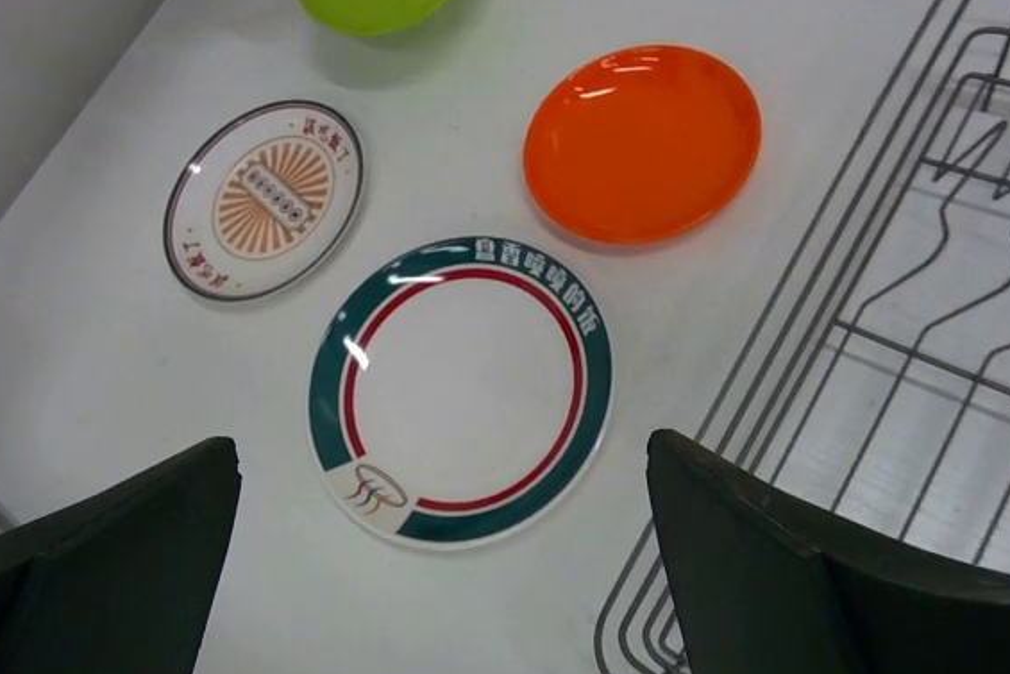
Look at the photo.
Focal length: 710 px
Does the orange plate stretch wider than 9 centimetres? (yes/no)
yes
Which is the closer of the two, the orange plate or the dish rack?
the dish rack
